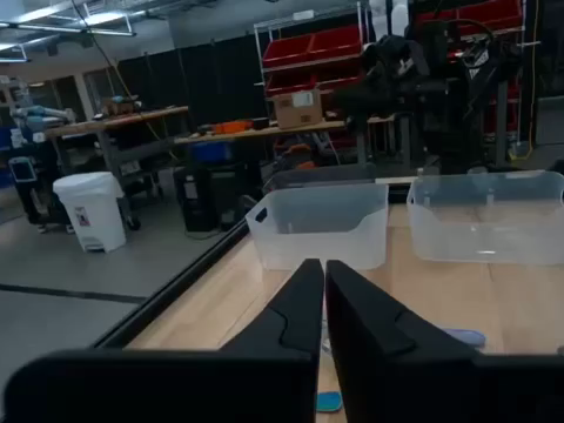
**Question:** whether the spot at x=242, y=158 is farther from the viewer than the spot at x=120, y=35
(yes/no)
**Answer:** No

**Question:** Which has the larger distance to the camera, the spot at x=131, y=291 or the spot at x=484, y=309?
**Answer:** spot at x=131, y=291

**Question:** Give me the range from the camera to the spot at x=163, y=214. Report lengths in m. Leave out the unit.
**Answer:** 3.85

